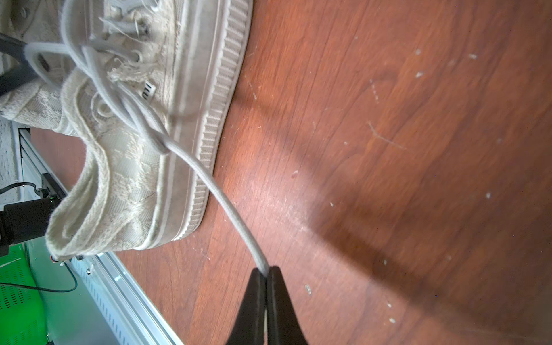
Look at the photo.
<question>At what distance from the camera does pixel (207, 77) appear?</question>
<answer>11.8 centimetres.</answer>
<question>Depth of pixel (213, 45) from the viewer?</question>
<answer>11.1 centimetres.</answer>
<question>Pixel (356, 85) or pixel (227, 62), farther from camera?</question>
<answer>Pixel (227, 62).</answer>
<question>is pixel (155, 39) closer than 25 centimetres to the camera
Return a boolean.</question>
<answer>True</answer>
<question>depth of pixel (383, 212)</question>
<answer>9.9 centimetres.</answer>
<question>How much distance separates the camera from pixel (480, 324)?</question>
<answer>8.6 centimetres.</answer>
